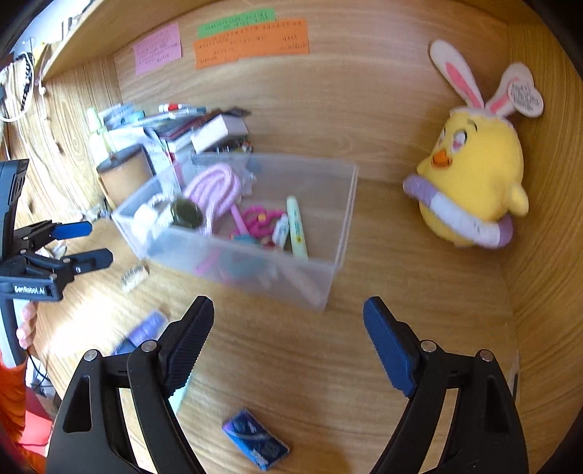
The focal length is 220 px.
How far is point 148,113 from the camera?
0.386m

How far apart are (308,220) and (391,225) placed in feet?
0.368

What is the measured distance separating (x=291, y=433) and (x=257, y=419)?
28 millimetres

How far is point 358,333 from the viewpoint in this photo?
0.182m

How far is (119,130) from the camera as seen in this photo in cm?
26.9

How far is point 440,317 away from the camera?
179 mm

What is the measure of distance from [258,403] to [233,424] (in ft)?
0.090

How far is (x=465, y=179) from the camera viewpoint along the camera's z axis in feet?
0.564

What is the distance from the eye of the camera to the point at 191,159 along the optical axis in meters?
0.318

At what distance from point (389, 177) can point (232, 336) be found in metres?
0.339

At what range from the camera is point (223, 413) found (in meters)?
0.136

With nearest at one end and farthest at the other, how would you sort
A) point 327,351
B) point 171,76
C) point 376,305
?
point 376,305 → point 327,351 → point 171,76

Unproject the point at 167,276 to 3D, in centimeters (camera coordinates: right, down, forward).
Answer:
(-14.4, 4.1, 24.1)

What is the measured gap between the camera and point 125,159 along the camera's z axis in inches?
10.04

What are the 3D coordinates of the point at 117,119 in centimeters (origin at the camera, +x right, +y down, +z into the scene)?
(-36.7, -26.6, 33.0)

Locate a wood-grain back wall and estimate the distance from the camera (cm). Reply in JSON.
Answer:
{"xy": [364, 109], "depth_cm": 28.6}

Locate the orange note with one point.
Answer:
(251, 44)

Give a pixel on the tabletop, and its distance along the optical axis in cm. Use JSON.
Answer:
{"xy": [292, 365], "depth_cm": 16.7}

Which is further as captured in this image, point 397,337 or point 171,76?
point 171,76

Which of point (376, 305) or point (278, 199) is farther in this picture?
point (278, 199)
